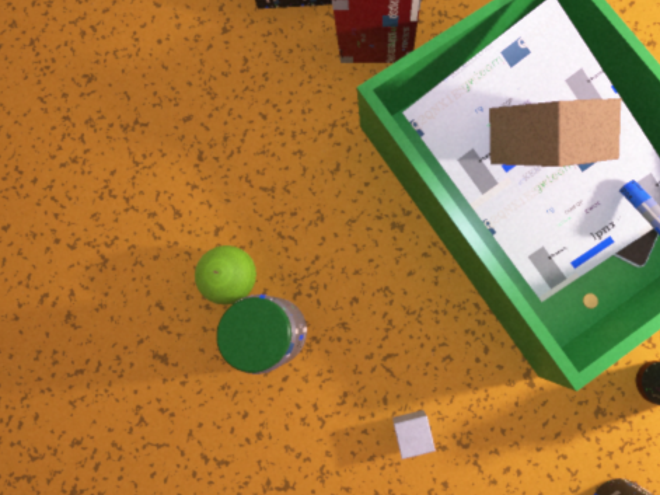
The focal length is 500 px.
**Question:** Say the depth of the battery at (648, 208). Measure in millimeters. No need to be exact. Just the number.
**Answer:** 536

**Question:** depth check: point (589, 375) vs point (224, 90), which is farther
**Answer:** point (224, 90)

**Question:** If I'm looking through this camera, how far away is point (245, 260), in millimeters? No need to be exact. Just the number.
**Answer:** 612

